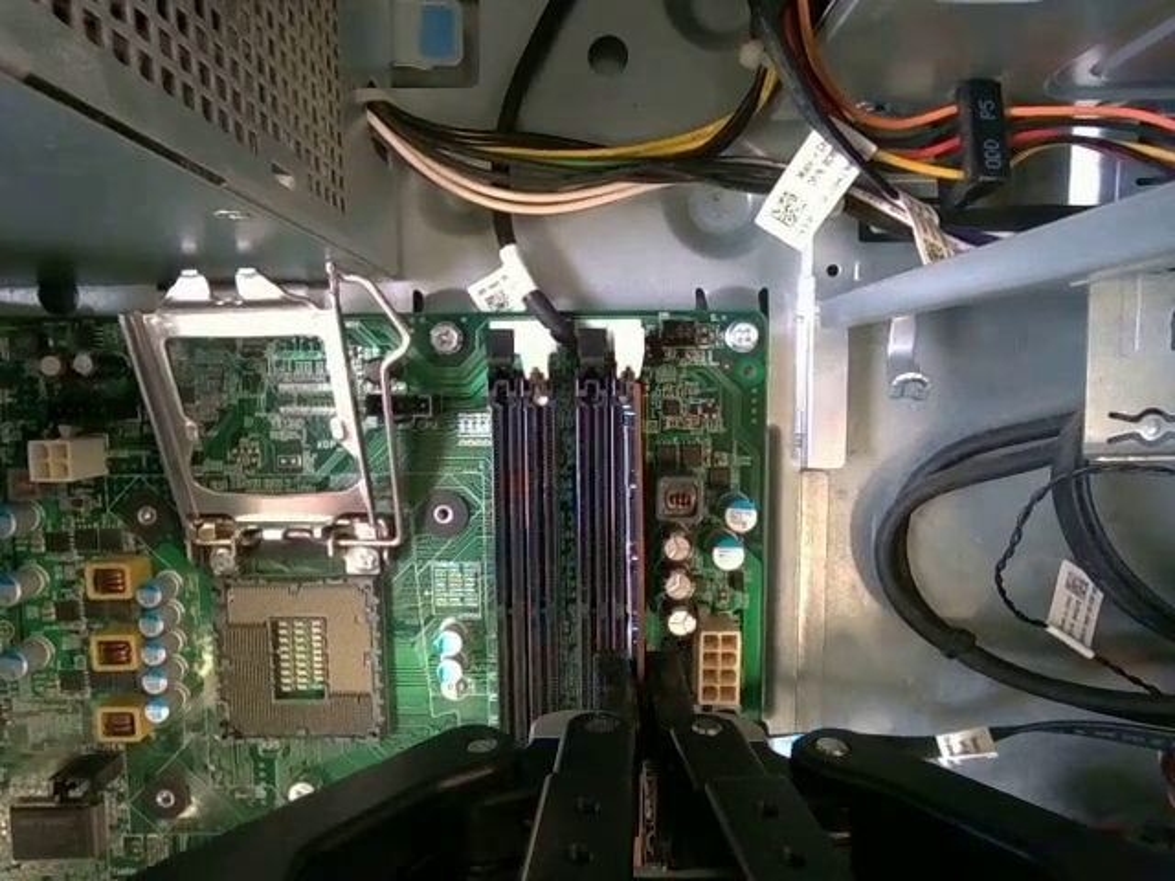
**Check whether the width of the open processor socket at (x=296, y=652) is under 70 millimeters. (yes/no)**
yes

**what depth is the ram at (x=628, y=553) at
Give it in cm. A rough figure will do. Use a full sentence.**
From the viewpoint of this photo, the ram at (x=628, y=553) is 17 centimeters away.

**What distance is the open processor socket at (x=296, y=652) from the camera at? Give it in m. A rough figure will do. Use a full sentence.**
The open processor socket at (x=296, y=652) is at a depth of 0.18 meters.

